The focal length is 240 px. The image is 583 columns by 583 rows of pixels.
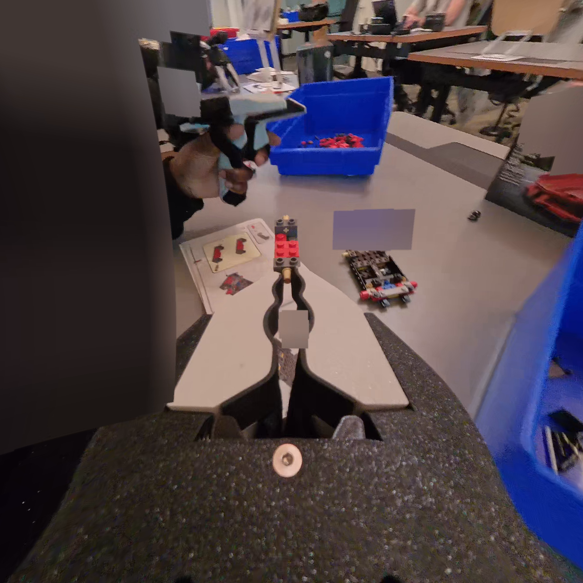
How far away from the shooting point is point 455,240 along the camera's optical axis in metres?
0.34

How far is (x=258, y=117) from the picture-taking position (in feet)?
0.94

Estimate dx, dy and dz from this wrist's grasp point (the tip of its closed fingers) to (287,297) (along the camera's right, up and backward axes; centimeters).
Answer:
(-0.4, -1.6, -14.1)

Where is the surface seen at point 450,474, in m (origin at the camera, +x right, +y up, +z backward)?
(0.033, -0.038, -0.051)

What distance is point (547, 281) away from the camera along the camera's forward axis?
201 millimetres

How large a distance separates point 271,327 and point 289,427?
0.13 m

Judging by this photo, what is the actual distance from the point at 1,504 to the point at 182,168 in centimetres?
33.9

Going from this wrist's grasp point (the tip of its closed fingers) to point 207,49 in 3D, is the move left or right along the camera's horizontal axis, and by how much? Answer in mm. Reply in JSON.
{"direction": "left", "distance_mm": 280}

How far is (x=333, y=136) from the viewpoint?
0.63 metres

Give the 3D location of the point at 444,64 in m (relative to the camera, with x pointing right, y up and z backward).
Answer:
(1.040, 1.545, -1.667)

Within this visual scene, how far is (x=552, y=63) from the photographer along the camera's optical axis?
3.837 ft

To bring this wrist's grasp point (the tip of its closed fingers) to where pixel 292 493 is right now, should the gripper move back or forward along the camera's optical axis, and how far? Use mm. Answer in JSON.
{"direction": "back", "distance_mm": 99}

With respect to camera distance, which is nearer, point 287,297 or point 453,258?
point 287,297

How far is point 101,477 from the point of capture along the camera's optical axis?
5.1cm

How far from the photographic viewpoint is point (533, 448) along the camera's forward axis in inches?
3.94

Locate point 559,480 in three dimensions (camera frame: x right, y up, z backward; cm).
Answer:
(10.9, -7.7, -9.9)

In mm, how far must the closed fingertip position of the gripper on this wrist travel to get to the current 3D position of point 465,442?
107

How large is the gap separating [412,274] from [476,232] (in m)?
0.14

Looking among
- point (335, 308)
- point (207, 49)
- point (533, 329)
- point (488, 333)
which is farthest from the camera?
point (207, 49)

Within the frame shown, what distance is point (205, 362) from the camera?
0.248 feet

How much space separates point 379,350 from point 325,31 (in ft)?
17.44

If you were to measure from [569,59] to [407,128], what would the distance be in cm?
138.1

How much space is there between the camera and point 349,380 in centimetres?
7.0

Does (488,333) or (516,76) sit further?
(516,76)

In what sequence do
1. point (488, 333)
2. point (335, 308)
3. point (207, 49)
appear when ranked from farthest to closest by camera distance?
point (207, 49), point (488, 333), point (335, 308)

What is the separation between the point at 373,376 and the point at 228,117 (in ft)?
0.94

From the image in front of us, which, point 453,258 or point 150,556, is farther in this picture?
point 453,258
